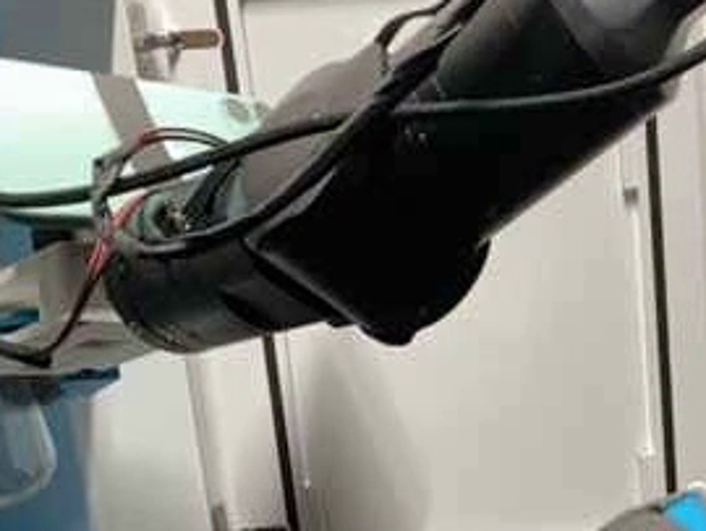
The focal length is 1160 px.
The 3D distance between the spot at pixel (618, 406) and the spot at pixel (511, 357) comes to 6.4 centimetres.
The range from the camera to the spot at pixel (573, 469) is 61.5 centimetres.
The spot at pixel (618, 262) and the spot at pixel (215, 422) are 22.6 centimetres apart.
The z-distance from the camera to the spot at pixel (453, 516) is 62.6 centimetres.
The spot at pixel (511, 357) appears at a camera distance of 60.9 centimetres.
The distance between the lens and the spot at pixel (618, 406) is 60.7 centimetres.
